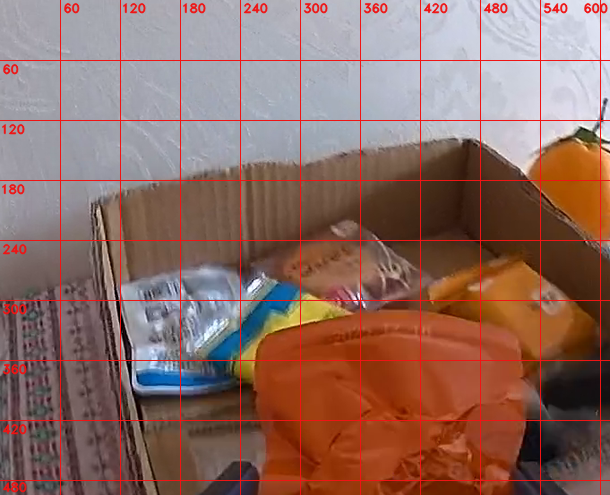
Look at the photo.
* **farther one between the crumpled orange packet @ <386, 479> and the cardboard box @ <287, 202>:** The cardboard box.
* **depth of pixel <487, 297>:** 326 mm.
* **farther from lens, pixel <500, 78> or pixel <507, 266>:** Pixel <500, 78>.
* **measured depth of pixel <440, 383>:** 154 mm.
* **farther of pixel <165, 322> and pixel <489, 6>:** Pixel <489, 6>.
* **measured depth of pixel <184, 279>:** 385 mm.
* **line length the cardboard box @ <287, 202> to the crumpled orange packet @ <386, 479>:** 281 mm.
